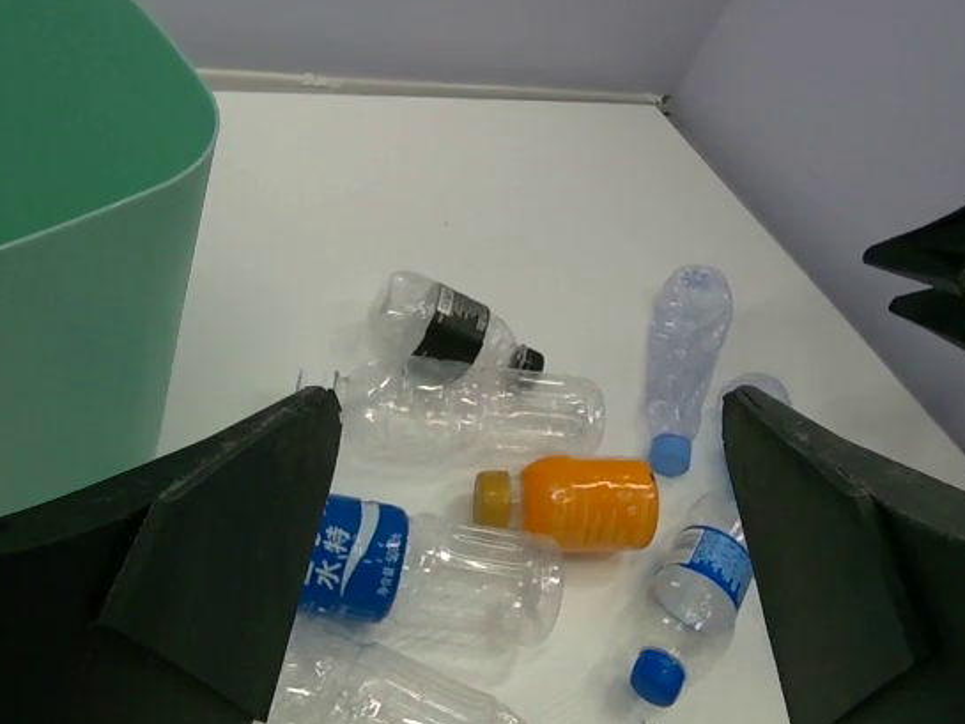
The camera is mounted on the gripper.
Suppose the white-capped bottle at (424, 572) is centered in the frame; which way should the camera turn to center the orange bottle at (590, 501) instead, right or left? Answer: Right
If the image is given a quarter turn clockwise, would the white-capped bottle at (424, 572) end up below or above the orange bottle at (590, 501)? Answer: Above
